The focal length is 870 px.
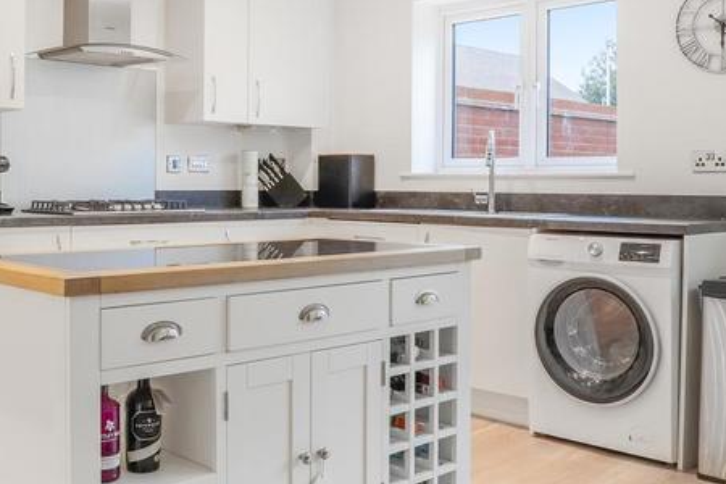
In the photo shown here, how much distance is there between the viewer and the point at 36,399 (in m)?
1.82

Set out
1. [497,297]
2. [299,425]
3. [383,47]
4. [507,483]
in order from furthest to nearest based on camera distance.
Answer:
[383,47]
[497,297]
[507,483]
[299,425]

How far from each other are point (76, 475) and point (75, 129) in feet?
9.67

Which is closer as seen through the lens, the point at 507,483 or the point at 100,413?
the point at 100,413

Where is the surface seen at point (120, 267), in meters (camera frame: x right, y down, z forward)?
(-0.54, 0.06, 1.89)

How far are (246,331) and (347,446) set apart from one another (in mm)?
483

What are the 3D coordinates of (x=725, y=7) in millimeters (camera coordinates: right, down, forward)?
(1559, -1036, 4032)

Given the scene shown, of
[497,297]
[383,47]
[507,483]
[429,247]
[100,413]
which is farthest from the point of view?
[383,47]

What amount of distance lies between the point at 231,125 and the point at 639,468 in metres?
2.86

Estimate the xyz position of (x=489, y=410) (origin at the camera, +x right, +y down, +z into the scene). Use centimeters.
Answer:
(56, 77, 420)

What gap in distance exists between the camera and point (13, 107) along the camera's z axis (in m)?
3.70

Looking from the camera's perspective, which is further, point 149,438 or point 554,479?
point 554,479

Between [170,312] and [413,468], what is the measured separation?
101 cm

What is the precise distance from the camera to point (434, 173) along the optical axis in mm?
5145

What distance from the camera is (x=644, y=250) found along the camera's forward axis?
3.56m

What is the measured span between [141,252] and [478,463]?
71.8 inches

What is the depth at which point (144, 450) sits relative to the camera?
1992 mm

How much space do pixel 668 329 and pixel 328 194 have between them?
7.64 feet

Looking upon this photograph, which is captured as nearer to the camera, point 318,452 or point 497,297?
point 318,452

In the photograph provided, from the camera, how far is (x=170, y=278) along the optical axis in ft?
6.10

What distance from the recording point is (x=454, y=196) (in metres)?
5.02

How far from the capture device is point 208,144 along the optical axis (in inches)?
199

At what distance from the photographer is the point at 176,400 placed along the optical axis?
2.12 meters
